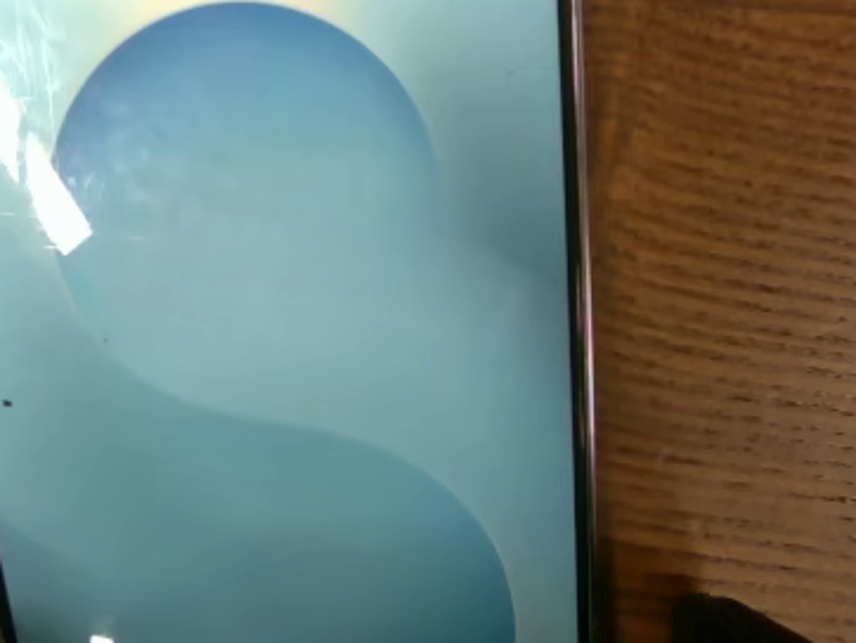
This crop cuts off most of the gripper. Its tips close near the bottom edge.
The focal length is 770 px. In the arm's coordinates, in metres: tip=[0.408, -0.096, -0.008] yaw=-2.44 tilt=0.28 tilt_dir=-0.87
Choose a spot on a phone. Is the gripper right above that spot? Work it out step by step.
Phone: at (240, 124)
Where the gripper would land: (324, 633)
Error right in the picture ≈ -0.010 m
Error up in the picture ≈ 0.061 m
Picture right, in the arm's axes = (cos(yaw), sin(yaw)) = (cos(-2.44), sin(-2.44)) = (-0.764, -0.645)
Picture up, in the arm's axes = (-sin(yaw), cos(yaw)) = (0.645, -0.764)
Move = error right × picture right + error up × picture up = -0.010 × (-0.764, -0.645) + 0.061 × (0.645, -0.764) = (0.047, -0.040) m
Target = tip + move = (0.408, -0.096) + (0.047, -0.040) = (0.455, -0.136) m
Distance to move = √(0.047² + (-0.040)²) = 0.062 m
Lined up (within 0.02 m)? 0.062 ≥ 0.02, so no
